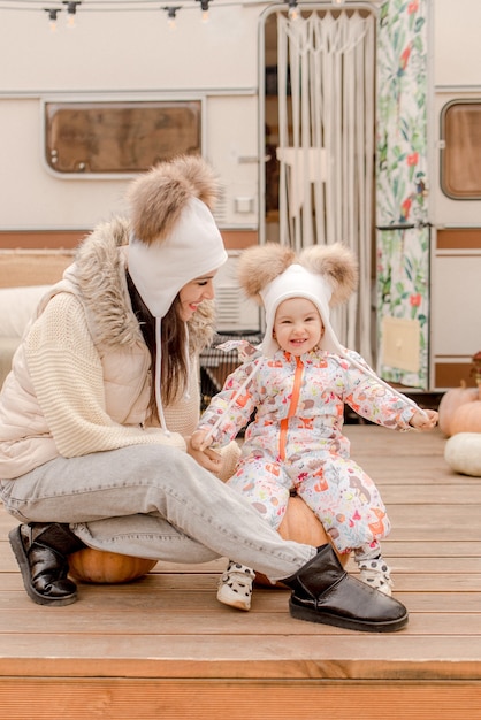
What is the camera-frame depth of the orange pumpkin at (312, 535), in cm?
291.2
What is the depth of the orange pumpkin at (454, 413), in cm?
567.6
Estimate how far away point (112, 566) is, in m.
2.912
